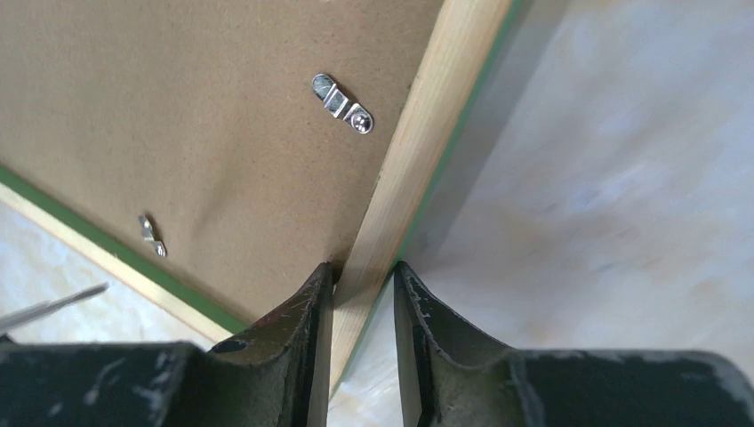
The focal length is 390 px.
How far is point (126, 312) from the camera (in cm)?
24.8
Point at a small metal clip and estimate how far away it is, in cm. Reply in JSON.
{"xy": [356, 117], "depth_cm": 12.3}
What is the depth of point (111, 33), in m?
0.14
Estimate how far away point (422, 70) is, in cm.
10.8
